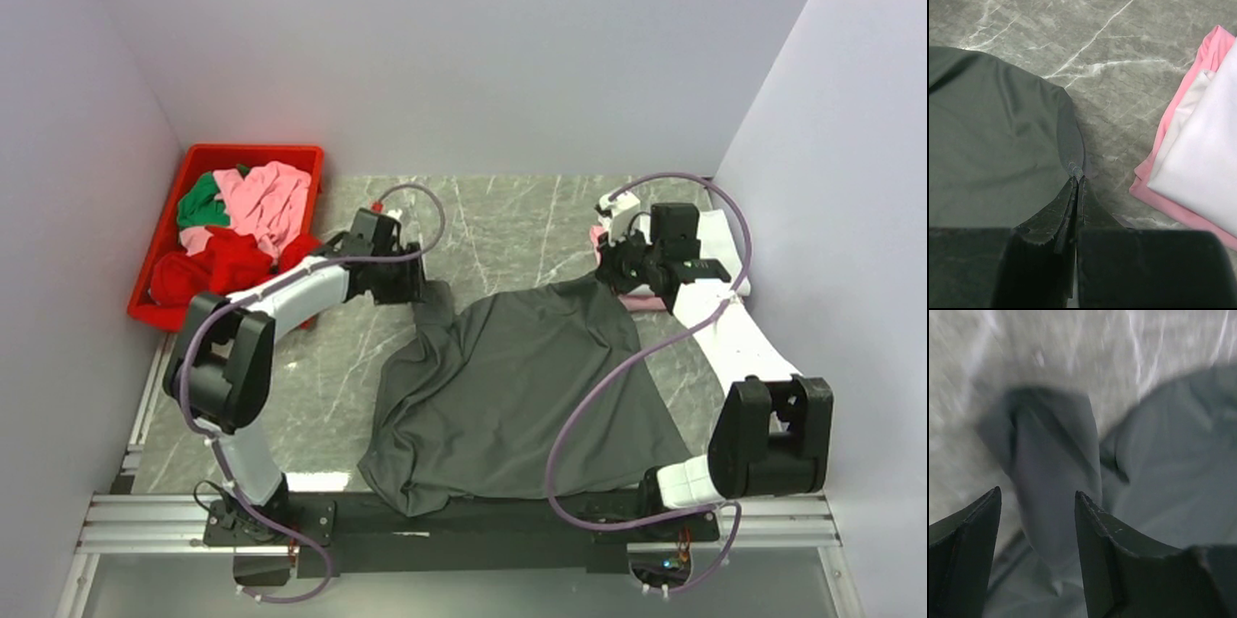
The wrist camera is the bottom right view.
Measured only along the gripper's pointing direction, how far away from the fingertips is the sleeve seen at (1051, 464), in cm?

It's 5.5 centimetres.

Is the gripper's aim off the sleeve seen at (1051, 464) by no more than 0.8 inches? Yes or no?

no

